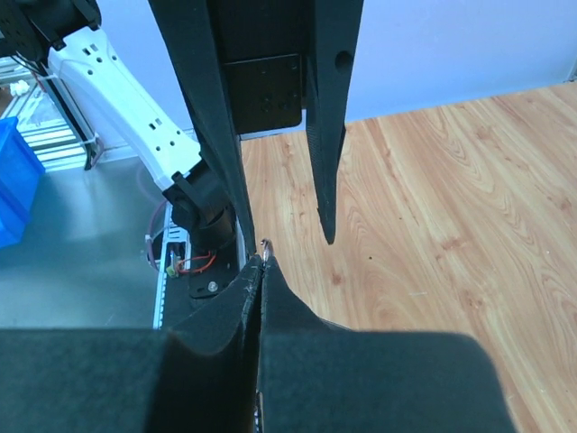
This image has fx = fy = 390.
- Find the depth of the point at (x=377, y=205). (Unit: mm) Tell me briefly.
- It's 606 mm away.
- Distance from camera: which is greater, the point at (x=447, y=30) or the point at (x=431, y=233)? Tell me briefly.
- The point at (x=447, y=30) lies farther out.
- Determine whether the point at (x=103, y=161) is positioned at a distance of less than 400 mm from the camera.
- No
